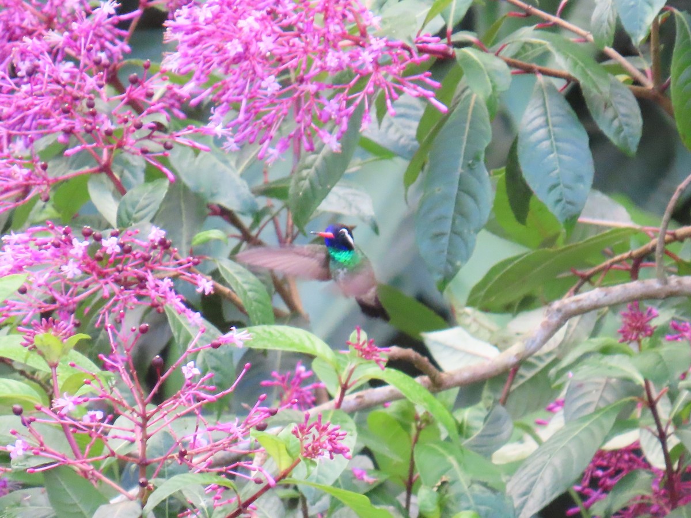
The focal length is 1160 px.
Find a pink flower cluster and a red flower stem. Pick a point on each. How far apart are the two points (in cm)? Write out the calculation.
Pink flower cluster: at (294, 387), depth: about 71.6 cm
Red flower stem: at (664, 446), depth: about 66.8 cm
Offset across the image: about 21.6 cm
Depth offset = 71.6 - 66.8 = 4.8 cm
Straight-line distance = sqrt(offset across the image^2 + depth offset^2) = sqrt(21.6^2 + 4.8^2) = 22.1 cm
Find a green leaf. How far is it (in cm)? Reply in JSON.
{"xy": [455, 191], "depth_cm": 65.7}
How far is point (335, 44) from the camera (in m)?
0.632
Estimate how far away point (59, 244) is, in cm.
60.7
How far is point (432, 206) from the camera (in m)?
0.657
